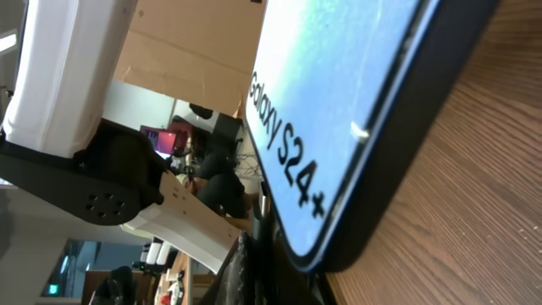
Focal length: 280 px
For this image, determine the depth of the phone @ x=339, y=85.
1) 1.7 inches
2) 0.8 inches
1
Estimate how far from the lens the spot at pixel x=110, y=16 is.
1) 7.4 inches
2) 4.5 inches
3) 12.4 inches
1
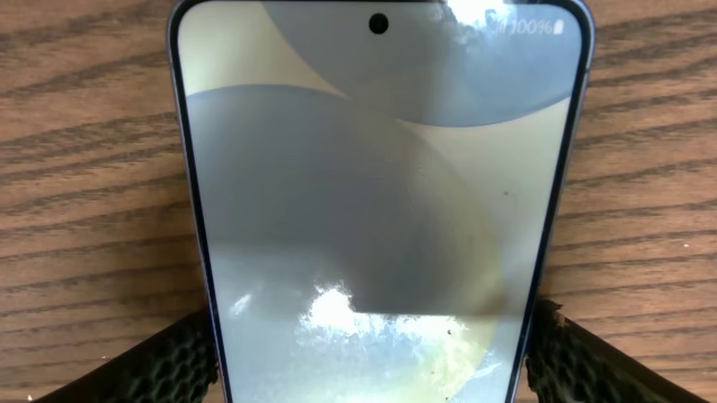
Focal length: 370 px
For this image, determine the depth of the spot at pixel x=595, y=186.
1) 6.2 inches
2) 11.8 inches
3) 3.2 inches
3
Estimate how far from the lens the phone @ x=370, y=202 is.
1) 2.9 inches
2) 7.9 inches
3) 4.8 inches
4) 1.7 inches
1
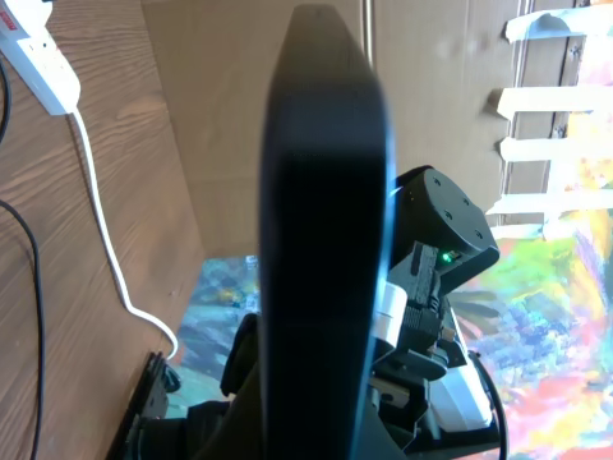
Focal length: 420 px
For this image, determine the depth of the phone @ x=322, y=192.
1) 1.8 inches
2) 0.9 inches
1
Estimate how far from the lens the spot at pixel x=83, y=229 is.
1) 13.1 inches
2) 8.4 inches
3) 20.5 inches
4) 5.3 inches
3
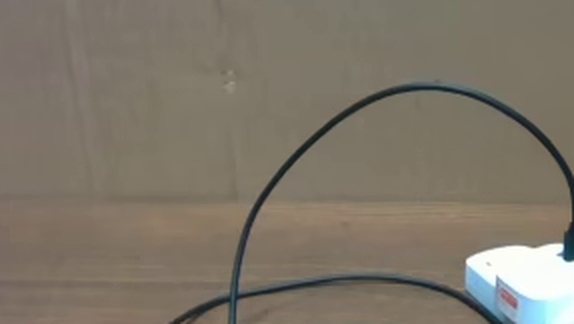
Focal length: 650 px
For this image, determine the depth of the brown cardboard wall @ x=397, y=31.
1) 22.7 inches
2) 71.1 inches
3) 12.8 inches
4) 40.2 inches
1
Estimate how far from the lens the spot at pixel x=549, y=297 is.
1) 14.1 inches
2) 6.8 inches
1
